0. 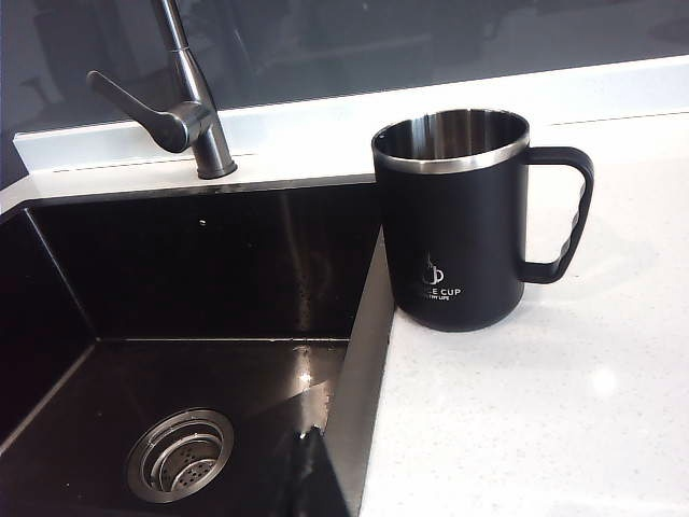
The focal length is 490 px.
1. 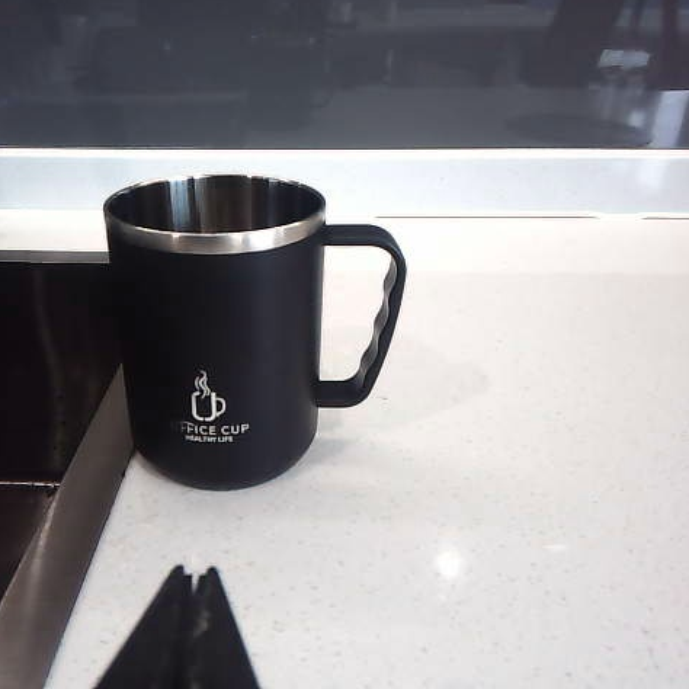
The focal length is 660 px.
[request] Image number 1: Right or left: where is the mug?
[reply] Left
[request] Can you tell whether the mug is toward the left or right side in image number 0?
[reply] Right
